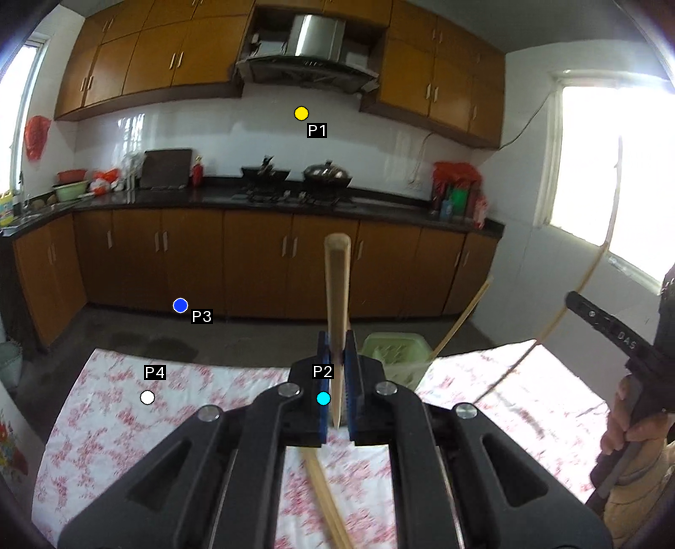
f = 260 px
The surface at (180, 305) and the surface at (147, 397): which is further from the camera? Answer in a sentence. Of the pair the surface at (180, 305) and the surface at (147, 397), the one farther out is the surface at (180, 305).
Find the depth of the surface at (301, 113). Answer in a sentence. Measured from the camera, the surface at (301, 113) is 1.63 metres away.
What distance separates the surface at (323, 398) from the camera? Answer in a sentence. In camera coordinates, the surface at (323, 398) has a depth of 0.08 metres.
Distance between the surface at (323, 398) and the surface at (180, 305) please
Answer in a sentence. The straight-line distance between the surface at (323, 398) and the surface at (180, 305) is 1.66 metres.
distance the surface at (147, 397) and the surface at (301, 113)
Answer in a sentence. The distance from the surface at (147, 397) to the surface at (301, 113) is 1.92 metres.
